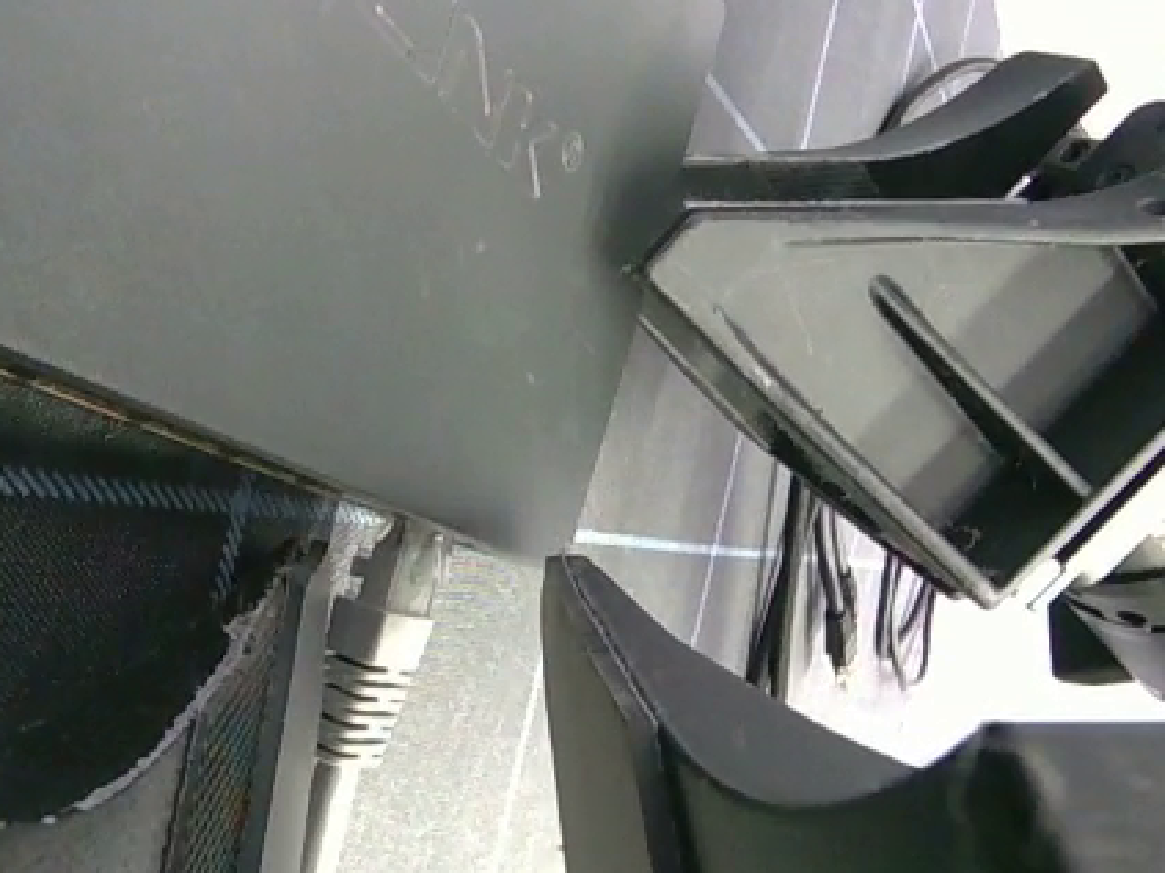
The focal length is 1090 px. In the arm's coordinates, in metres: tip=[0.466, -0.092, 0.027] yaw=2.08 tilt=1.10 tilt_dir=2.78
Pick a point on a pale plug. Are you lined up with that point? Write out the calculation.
Pale plug: pixel (367, 670)
Where the gripper would land if lowered vertically: (427, 573)
Gap right in the image ~ -0.012 m
Gap up in the image ~ -0.009 m
Image right, in the arm's axes = (cos(yaw), sin(yaw)) = (cos(2.08), sin(2.08)) = (-0.487, 0.873)
Image up, in the arm's axes = (-sin(yaw), cos(yaw)) = (-0.873, -0.487)
Move = gap right * image right + gap up * image up = -0.012 * (-0.487, 0.873) + (-0.009) * (-0.873, -0.487) = (0.014, -0.006) m
Goal = tip + move = (0.466, -0.092) + (0.014, -0.006) = (0.480, -0.098) m
Distance to move = sqrt(0.014**2 + (-0.006)**2) = 0.015 m
Lined up (within 0.02 m)? 0.015 < 0.02, so yes
